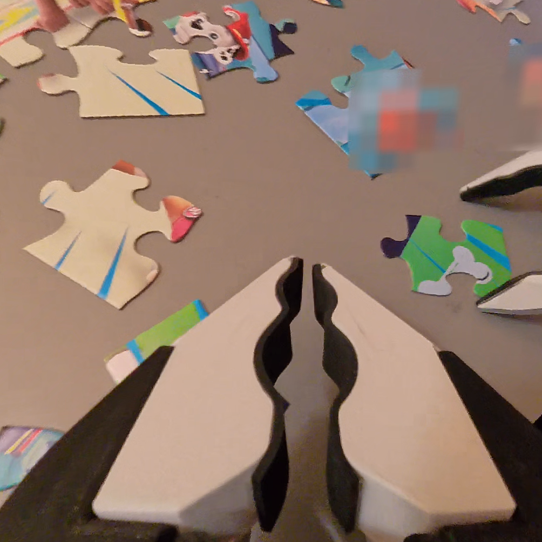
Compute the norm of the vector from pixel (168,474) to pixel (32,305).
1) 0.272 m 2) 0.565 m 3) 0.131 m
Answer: 3
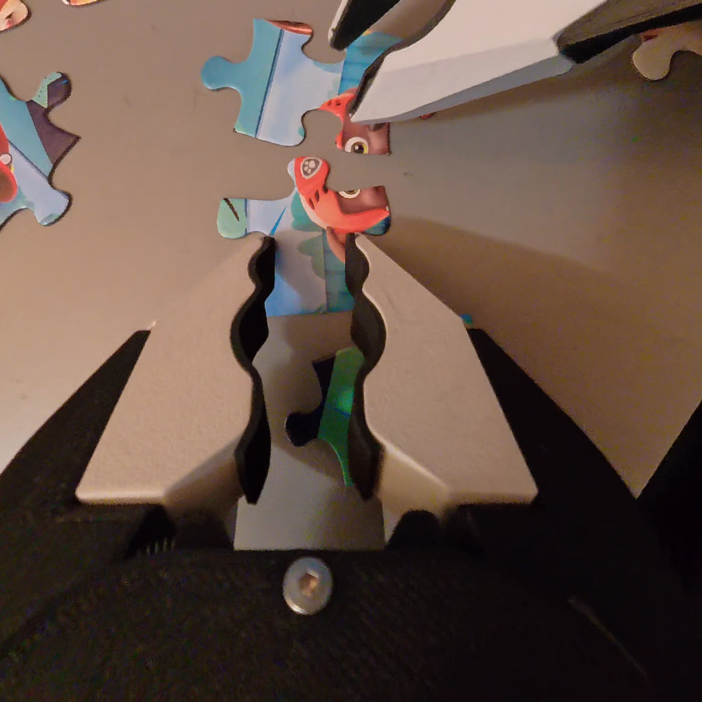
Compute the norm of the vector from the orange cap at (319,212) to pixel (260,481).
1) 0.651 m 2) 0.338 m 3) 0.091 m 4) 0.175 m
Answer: 3
